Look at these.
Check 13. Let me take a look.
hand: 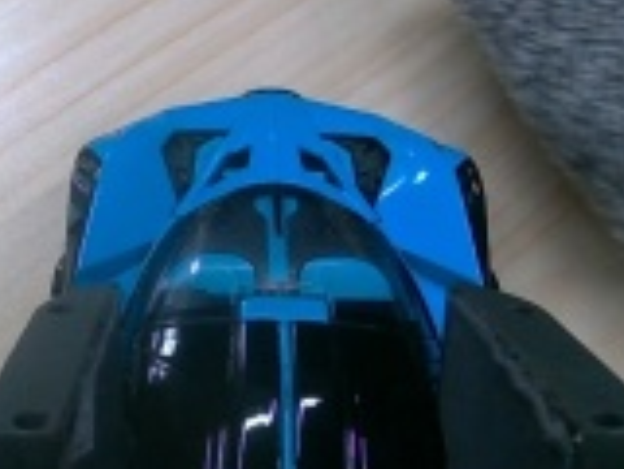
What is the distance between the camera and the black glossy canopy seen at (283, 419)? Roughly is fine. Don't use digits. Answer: nine centimetres
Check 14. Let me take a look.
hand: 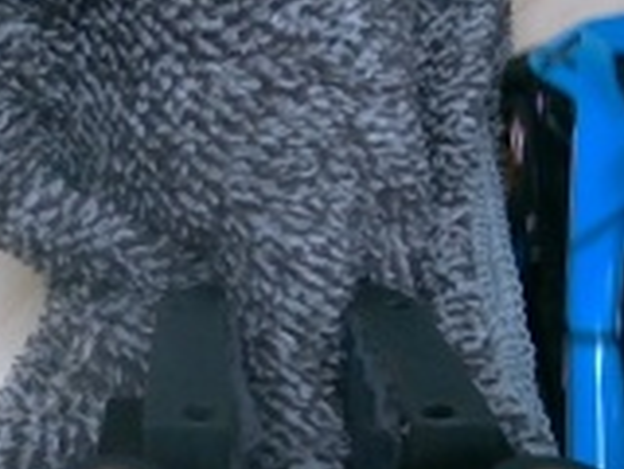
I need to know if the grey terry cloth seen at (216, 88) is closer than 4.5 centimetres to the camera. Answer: no
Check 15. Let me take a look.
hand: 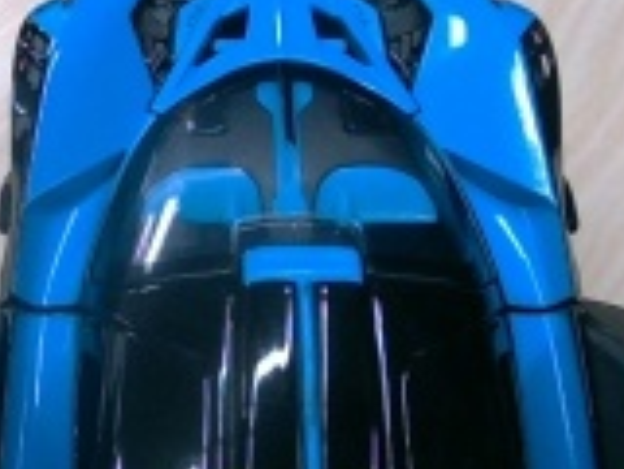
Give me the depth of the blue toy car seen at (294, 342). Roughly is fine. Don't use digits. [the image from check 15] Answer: eight centimetres
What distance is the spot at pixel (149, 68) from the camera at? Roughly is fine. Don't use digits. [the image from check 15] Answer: nine centimetres
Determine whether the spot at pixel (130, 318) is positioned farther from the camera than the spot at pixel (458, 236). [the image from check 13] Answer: no
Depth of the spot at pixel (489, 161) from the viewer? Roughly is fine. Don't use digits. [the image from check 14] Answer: eleven centimetres
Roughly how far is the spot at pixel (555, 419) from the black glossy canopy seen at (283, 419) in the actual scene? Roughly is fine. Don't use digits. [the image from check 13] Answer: three centimetres
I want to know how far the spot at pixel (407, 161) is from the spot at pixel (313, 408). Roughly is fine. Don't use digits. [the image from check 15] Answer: three centimetres
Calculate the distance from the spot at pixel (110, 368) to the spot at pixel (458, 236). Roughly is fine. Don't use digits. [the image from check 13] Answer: six centimetres
